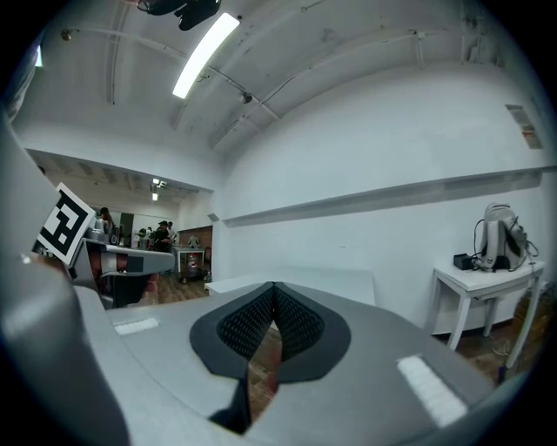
Q: Find the depth of pixel (292, 240). (in feet) A rough figure will do. Answer in JSON.
A: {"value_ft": 5}
Q: Find the depth of pixel (200, 268). (in feet) A rough figure will do. Answer in JSON.
A: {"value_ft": 10}
Q: Find the depth of pixel (191, 214). (in feet) A rough figure will do. Answer in JSON.
A: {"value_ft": 13}
Q: Find the depth of pixel (271, 203). (in feet) A rough figure will do. Answer in JSON.
A: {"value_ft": 5}
Q: Find the depth of pixel (372, 248). (in feet) A rough figure will do. Answer in JSON.
A: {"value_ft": 3}
